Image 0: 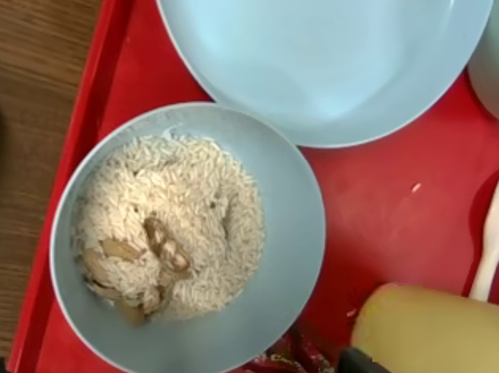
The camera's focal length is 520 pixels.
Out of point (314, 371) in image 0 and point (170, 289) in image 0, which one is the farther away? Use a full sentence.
Of point (314, 371) in image 0 and point (170, 289) in image 0, the one with the larger depth is point (314, 371) in image 0.
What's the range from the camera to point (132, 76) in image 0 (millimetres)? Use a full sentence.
The estimated depth of point (132, 76) in image 0 from the camera is 236 mm.
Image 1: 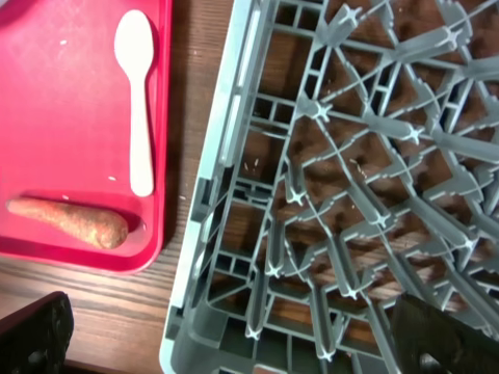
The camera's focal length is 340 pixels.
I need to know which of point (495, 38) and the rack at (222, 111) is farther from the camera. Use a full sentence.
Depth comparison of point (495, 38) and the rack at (222, 111): the farther is point (495, 38).
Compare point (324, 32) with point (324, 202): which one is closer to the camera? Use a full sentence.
Checking point (324, 32) against point (324, 202), the one with less depth is point (324, 32).
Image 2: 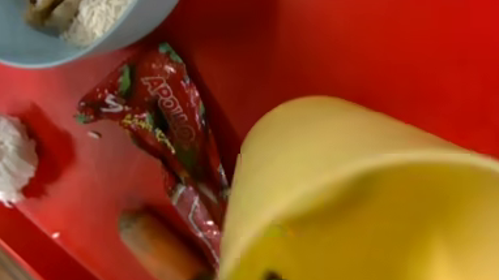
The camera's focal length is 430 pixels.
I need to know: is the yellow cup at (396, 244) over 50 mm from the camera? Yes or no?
Yes
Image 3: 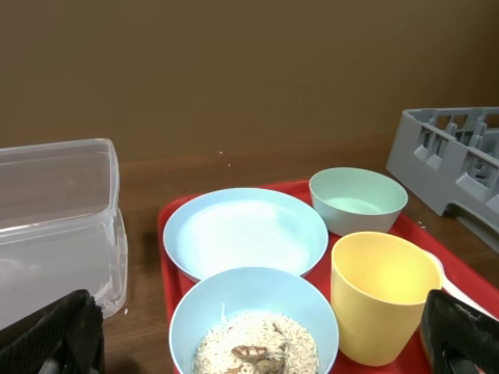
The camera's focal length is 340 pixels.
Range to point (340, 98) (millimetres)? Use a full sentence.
From the viewpoint of this photo, point (340, 98) is 651 mm away.
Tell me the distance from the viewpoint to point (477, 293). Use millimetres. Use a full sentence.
The range from the camera to point (477, 293) is 318 mm.
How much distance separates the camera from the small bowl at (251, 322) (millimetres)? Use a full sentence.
Along the camera's viewing axis, the small bowl at (251, 322) is 285 mm out.
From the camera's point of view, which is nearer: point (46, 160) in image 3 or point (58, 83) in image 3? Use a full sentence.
Looking at point (46, 160) in image 3 and point (58, 83) in image 3, what sits nearer the lens is point (46, 160) in image 3.
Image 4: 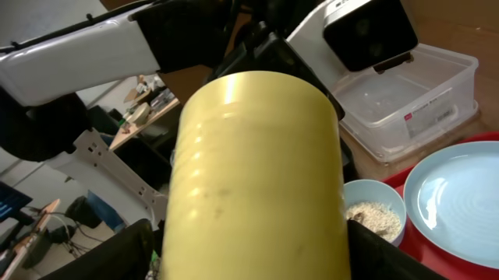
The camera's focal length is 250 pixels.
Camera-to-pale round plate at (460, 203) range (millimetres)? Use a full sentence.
The distance between the lens and the pale round plate at (460, 203) is 345 mm.
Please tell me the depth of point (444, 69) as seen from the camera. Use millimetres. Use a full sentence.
The camera is separated from point (444, 69) by 440 mm.
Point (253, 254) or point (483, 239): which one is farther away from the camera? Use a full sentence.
Seen from the camera, of point (253, 254) and point (483, 239) the further one is point (483, 239).
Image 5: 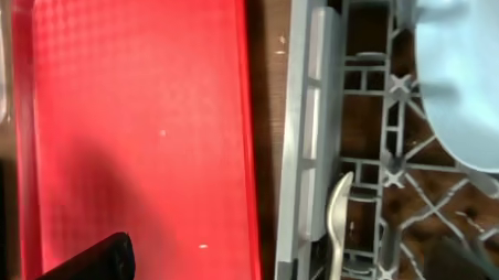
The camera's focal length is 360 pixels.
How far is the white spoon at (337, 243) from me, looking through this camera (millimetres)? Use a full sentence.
The estimated depth of the white spoon at (337, 243) from the camera is 258 mm.
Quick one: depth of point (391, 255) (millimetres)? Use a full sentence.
Relative to the camera, point (391, 255) sits at a depth of 210 mm.
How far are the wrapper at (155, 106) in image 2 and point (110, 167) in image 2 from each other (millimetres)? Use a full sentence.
The Euclidean distance from the wrapper at (155, 106) in image 2 to point (110, 167) in image 2 measures 46 mm.
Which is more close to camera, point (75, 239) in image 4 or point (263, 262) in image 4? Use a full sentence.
Between point (75, 239) in image 4 and point (263, 262) in image 4, the lens is nearest to point (263, 262) in image 4.
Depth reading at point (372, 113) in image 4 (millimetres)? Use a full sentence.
Point (372, 113) in image 4 is at a depth of 559 mm.
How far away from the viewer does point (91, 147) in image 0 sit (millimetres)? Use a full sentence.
Point (91, 147) in image 0 lies at roughly 231 mm from the camera.
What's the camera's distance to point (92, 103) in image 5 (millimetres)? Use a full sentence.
The camera's distance to point (92, 103) in image 5 comes out to 403 mm.
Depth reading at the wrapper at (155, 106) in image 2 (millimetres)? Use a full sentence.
The camera's distance to the wrapper at (155, 106) in image 2 comes out to 184 mm.
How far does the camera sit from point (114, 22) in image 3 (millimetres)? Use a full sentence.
Point (114, 22) in image 3 sits 499 mm from the camera.
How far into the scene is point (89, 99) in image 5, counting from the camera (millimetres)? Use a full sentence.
The depth of point (89, 99) in image 5 is 404 mm.
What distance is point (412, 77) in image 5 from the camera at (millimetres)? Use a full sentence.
Point (412, 77) in image 5 sits 259 mm from the camera.
